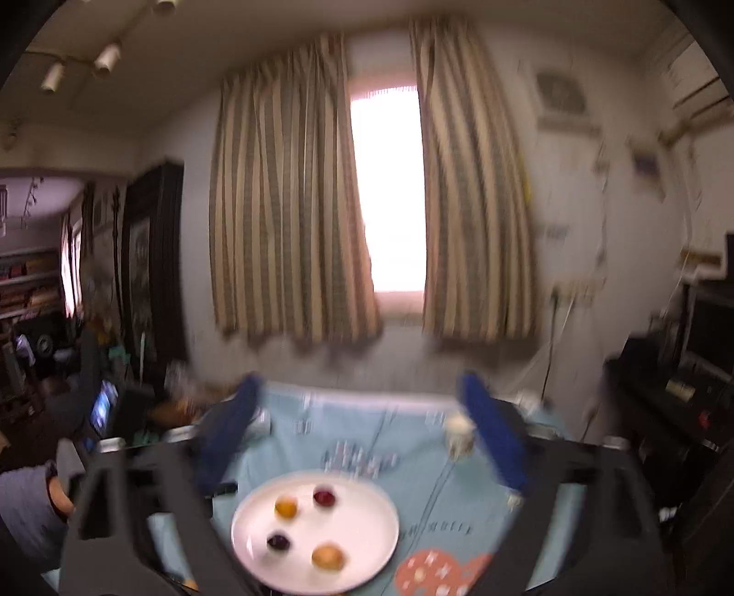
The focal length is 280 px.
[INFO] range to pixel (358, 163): 1117 mm.
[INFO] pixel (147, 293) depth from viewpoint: 1355 mm.
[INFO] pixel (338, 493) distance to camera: 405 mm.
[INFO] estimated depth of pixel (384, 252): 1165 mm.
